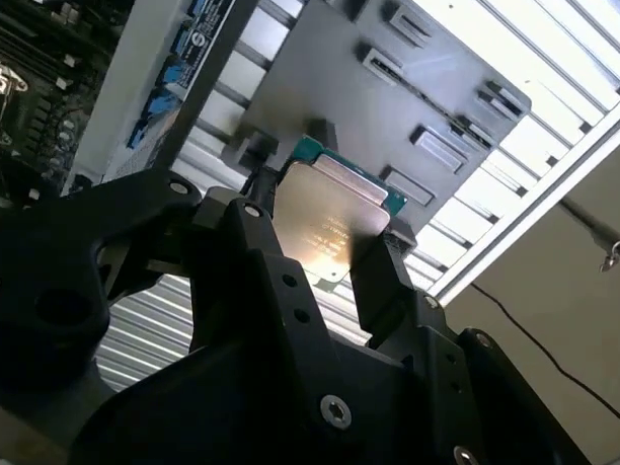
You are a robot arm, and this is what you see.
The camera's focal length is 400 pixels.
Need the closer of the spot at pixel 11,198 and the spot at pixel 309,248 to the camera. the spot at pixel 309,248
For this image, determine the depth of the spot at pixel 222,373. Round it. 7 cm
Guess how far the spot at pixel 416,346 is from the lens. Round it. 10 cm
What's the distance from my viewpoint to the spot at pixel 155,73? Round it. 20 cm
